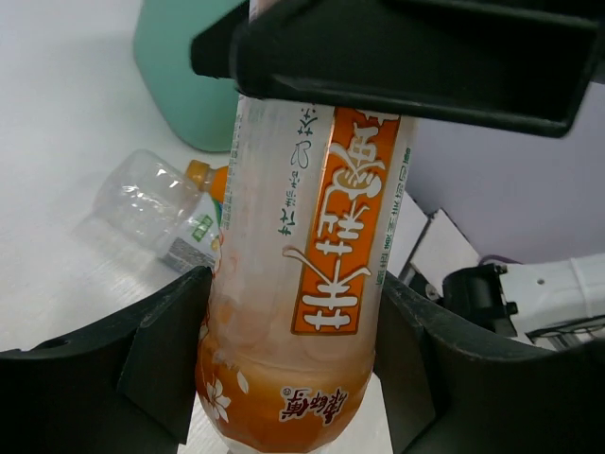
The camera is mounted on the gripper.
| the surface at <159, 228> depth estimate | 0.307 m |
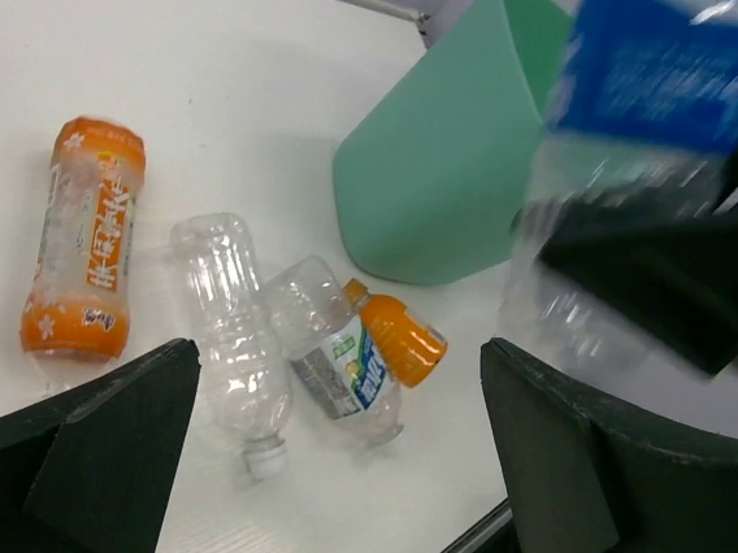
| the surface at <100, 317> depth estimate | 0.323 m |
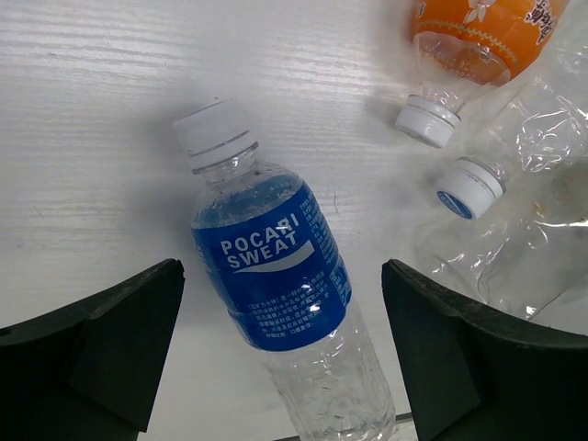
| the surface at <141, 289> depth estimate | 0.111 m |
